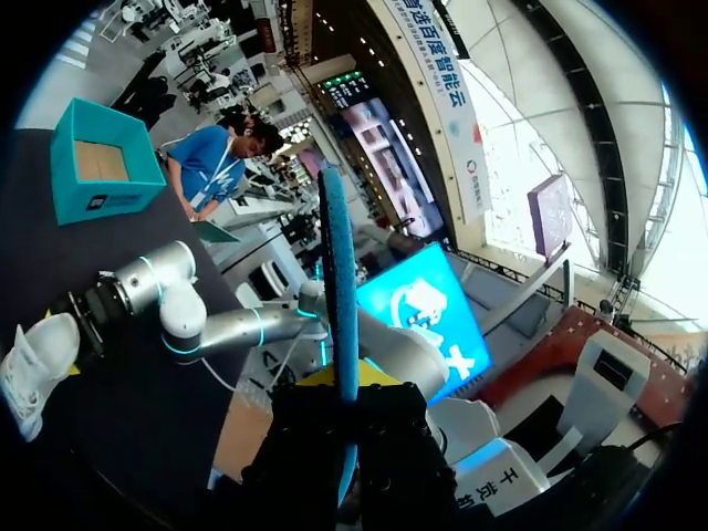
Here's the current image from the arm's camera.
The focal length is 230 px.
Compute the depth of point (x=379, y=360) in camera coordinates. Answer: The depth is 316 millimetres.
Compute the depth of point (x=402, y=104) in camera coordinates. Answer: The depth is 6036 millimetres.
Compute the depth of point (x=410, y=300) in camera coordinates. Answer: The depth is 1460 millimetres.
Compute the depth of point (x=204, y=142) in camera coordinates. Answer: The depth is 975 millimetres.
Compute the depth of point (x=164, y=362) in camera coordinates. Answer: The depth is 398 millimetres.
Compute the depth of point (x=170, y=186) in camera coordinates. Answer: The depth is 741 millimetres.
